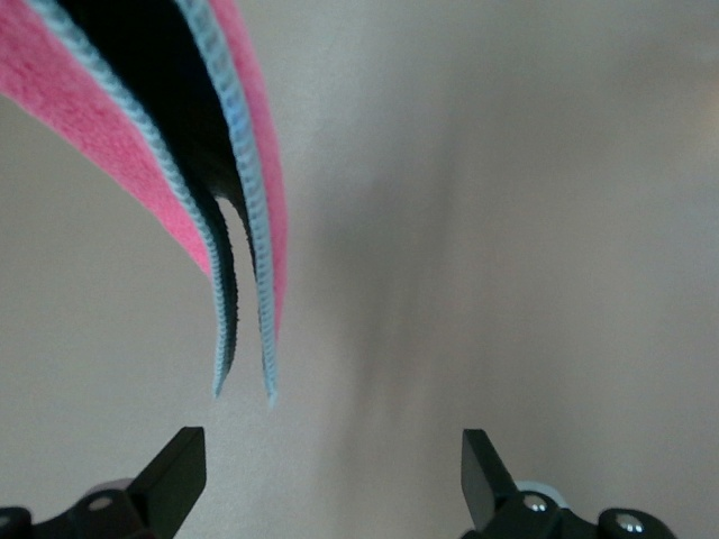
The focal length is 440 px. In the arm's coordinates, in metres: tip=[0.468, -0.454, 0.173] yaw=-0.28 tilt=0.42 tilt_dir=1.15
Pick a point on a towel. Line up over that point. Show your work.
Towel: pixel (151, 87)
Spot straight below the gripper: (337, 429)
Error right in the image ≈ -0.043 m
Error up in the image ≈ 0.079 m
Image right, in the arm's axes = (cos(yaw), sin(yaw)) = (cos(-0.28), sin(-0.28)) = (0.961, -0.276)
Image up, in the arm's axes = (-sin(yaw), cos(yaw)) = (0.276, 0.961)
Move = error right × image right + error up × image up = -0.043 × (0.961, -0.276) + 0.079 × (0.276, 0.961) = (-0.020, 0.088) m
New position = tip + move = (0.468, -0.454) + (-0.020, 0.088) = (0.448, -0.366) m
Length of the move = √((-0.020)² + 0.088²) = 0.090 m
Lined up already (within 0.02 m)? 0.090 ≥ 0.02, so no
